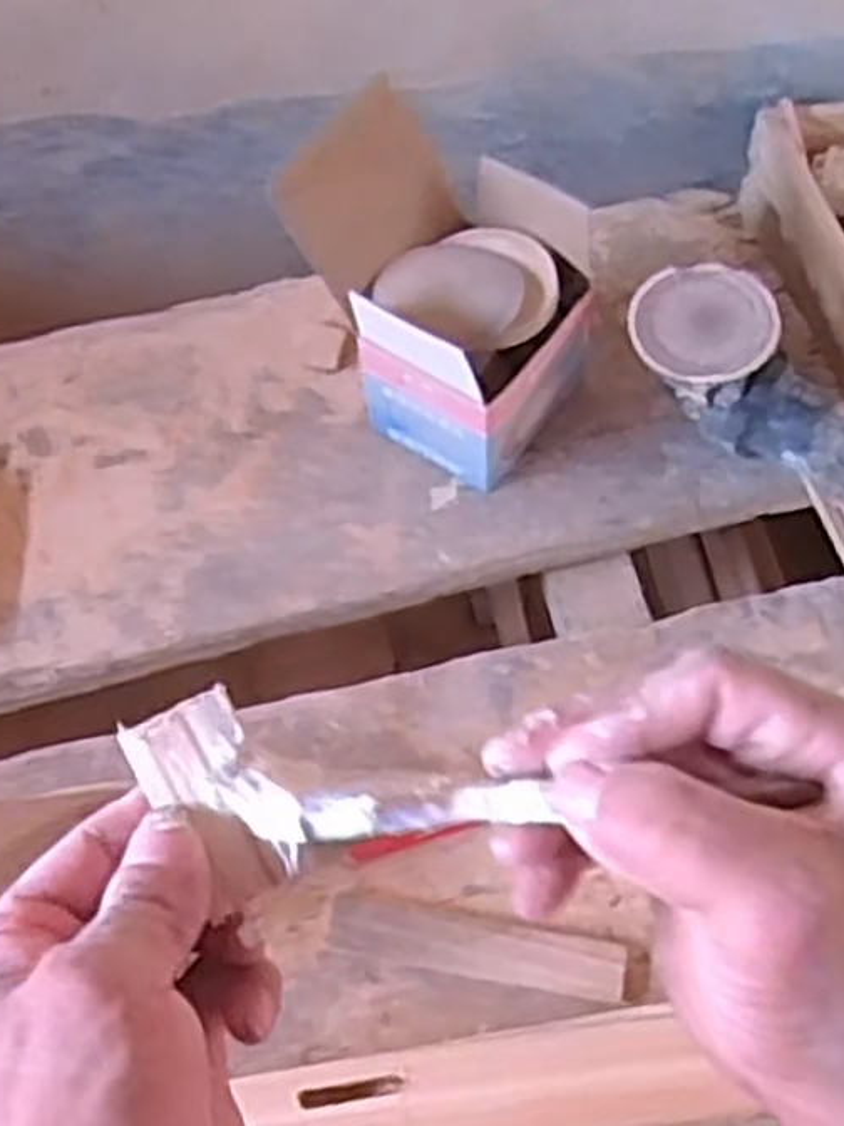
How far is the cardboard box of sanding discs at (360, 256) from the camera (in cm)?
84.4
